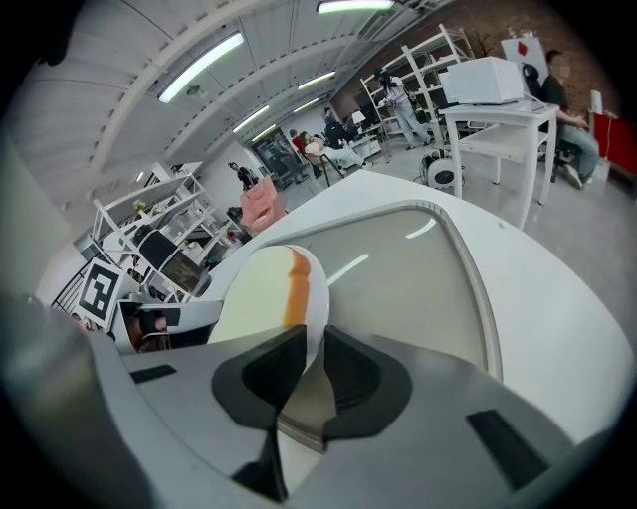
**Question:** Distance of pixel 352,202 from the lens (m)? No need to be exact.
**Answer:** The depth is 0.28 metres.

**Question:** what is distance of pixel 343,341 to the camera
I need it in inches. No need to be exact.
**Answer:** 3 inches from the camera.

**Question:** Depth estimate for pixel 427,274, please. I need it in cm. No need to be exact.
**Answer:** The depth is 12 centimetres.

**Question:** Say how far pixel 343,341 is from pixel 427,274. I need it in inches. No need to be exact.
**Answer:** It's about 4 inches.

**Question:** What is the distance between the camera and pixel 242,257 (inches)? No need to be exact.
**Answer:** I'd estimate 16 inches.

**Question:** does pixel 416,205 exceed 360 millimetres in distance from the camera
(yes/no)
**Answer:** No.

